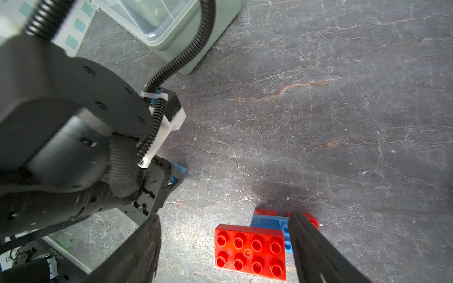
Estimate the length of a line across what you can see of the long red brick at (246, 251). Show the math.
Physical span ≈ 6.4 cm
Endpoints: (214, 248), (284, 255)
Span in the image = sqrt((284 - 214)^2 + (255 - 248)^2) = 70 px
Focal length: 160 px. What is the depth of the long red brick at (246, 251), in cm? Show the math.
Depth = focal length * physical span / span in the image = 160 * 6.4 / 70 = 14.6 cm
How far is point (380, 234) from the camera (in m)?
0.21
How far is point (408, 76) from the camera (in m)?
0.24
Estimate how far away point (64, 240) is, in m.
0.33
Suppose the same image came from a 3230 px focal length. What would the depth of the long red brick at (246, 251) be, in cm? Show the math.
Depth = focal length * physical span / span in the image = 3230 * 6.4 / 70 = 295.3 cm
